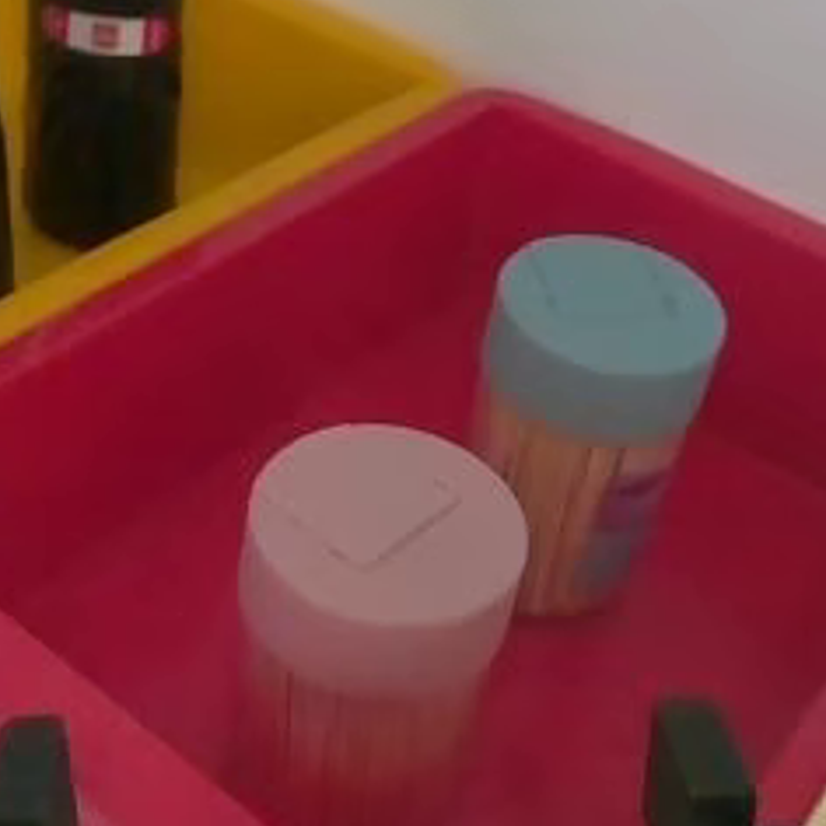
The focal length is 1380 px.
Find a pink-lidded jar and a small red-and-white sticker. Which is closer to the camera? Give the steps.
Pink-lidded jar: at (383, 554), depth ≈ 23.0 cm
Small red-and-white sticker: at (103, 36), depth ≈ 37.0 cm
Depths: 23.0 < 37.0
Closer to the camera: pink-lidded jar
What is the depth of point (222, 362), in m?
0.332
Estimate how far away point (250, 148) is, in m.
0.437
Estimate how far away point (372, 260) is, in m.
0.365
